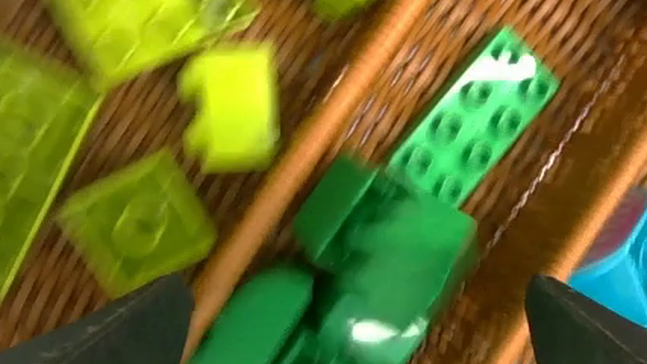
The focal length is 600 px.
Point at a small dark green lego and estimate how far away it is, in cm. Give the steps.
Position in the image: (503, 88)
Endpoints: (443, 92), (509, 148)
Apparent size = √((509 - 443)² + (148 - 92)²) = 87 px
Actual size ≈ 3.2 cm
Depth = focal length × actual size / apparent size = 600 × 3.2 / 87 = 22.1 cm
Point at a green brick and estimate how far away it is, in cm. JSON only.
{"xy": [15, 122], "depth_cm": 16.0}
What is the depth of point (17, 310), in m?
0.192
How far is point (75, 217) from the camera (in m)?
0.170
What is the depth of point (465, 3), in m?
0.210
